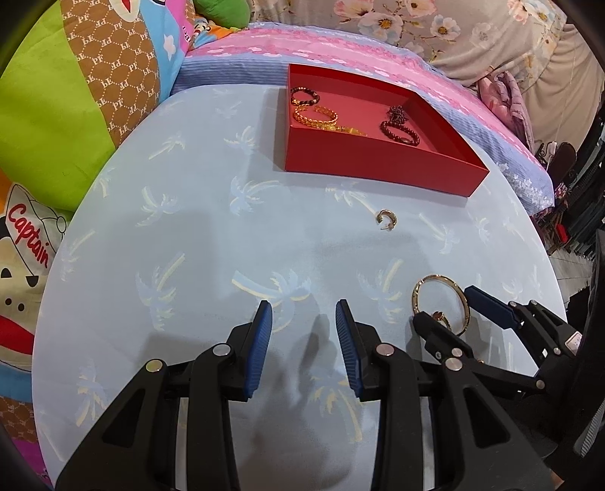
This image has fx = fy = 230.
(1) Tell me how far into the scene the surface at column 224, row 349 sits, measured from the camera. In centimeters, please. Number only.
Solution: 7.8
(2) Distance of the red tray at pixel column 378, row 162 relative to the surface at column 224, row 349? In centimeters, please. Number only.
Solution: 19.9
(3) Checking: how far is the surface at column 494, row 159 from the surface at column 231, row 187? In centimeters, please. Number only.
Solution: 65.5
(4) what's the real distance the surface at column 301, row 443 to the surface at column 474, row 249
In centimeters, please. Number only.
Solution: 23.7
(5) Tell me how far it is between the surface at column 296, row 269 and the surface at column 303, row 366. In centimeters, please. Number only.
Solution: 6.5
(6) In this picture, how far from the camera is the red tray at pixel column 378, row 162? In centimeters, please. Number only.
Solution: 20.2
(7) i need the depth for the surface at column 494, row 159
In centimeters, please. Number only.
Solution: 43.6
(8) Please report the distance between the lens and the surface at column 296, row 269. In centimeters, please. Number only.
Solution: 15.9
